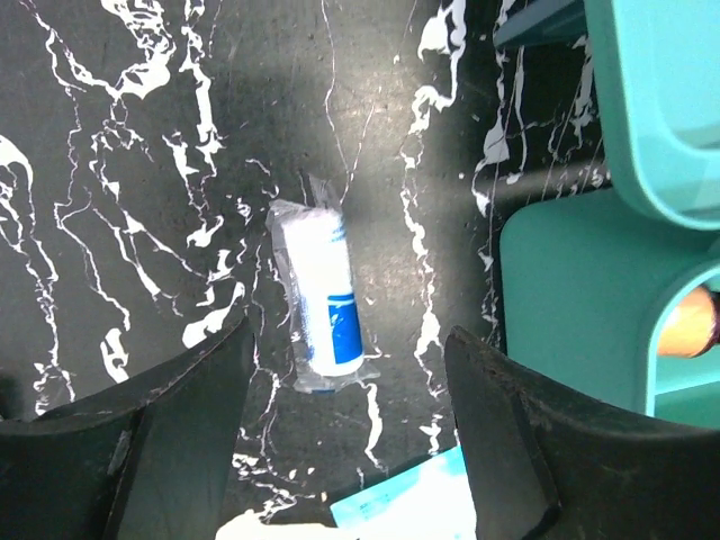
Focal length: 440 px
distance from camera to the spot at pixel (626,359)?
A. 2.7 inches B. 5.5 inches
B. 5.5 inches
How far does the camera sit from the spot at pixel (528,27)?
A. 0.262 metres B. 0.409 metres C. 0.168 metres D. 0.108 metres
C. 0.168 metres
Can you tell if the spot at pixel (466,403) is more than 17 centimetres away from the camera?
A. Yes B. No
B. No
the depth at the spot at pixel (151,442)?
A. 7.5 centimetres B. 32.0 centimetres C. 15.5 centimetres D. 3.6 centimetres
A. 7.5 centimetres
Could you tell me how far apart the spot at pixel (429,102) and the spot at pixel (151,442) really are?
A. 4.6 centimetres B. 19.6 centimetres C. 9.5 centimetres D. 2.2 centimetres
B. 19.6 centimetres
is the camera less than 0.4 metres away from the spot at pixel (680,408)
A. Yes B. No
A. Yes
